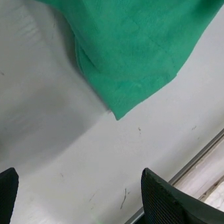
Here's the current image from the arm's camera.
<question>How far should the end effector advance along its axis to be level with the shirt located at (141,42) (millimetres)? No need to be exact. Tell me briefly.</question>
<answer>Around 50 millimetres to go.</answer>
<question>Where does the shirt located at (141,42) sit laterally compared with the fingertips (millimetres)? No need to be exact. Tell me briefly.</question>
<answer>Best guess: 35 millimetres to the right.</answer>
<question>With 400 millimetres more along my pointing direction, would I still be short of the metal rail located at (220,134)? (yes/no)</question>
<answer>no</answer>
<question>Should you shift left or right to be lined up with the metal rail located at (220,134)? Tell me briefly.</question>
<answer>Right.</answer>
